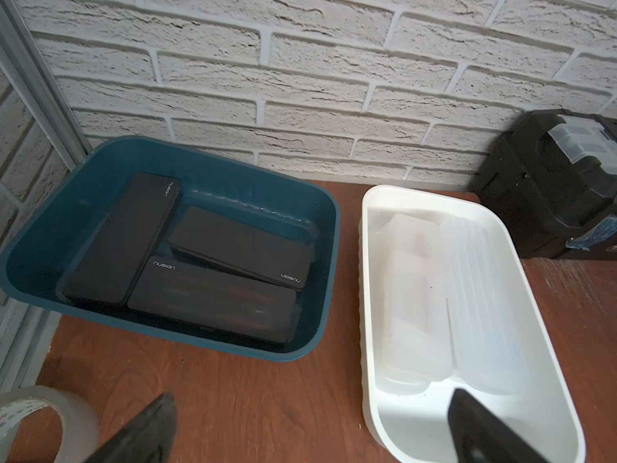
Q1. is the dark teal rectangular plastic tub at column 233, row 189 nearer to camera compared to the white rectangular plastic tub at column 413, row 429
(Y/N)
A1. N

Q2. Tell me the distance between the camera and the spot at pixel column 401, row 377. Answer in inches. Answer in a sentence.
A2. I'd say 12 inches.

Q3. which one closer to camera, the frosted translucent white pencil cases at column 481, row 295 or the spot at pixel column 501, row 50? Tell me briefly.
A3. the frosted translucent white pencil cases at column 481, row 295

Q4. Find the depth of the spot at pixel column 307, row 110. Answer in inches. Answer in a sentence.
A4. It's 19 inches away.

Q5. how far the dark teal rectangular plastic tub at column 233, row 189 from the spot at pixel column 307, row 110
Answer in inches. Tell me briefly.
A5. Estimated: 7 inches.

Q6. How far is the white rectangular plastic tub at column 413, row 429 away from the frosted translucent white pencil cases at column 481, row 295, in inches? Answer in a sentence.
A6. It's about 7 inches.

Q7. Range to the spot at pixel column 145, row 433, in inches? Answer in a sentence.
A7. It's 3 inches away.

